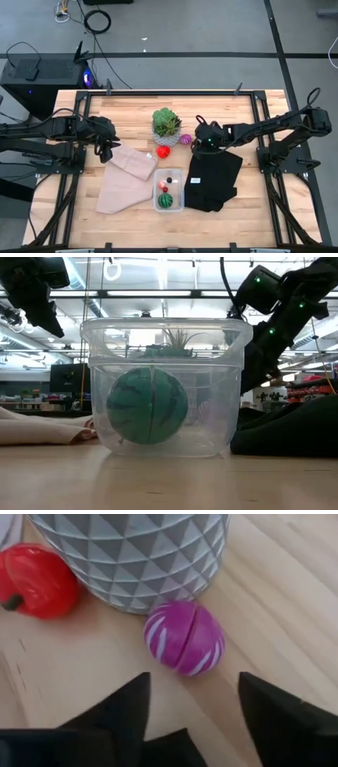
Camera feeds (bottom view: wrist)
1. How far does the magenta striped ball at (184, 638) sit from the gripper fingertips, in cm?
3.6 cm
